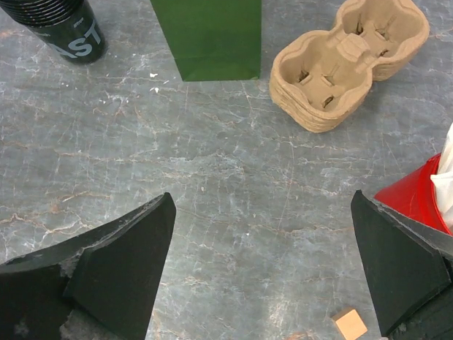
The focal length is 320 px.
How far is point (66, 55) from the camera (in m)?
0.414
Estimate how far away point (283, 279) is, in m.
0.366
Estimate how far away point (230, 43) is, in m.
0.372
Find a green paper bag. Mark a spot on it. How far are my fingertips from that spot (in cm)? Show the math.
Where the fingertips would meet: at (262, 201), depth ≈ 15.0 cm
Green paper bag: at (208, 17), depth ≈ 33.2 cm
Ahead = object depth − fingertip depth = 33.2 − 15.0 = 18.2 cm
Right of the fingertips ≈ -5.9 cm
Down from the fingertips ≈ -17.2 cm
Straight-line distance = √(ahead² + right² + down²) = √(18.2² + (-5.9)² + (-17.2)²) = 25.7 cm
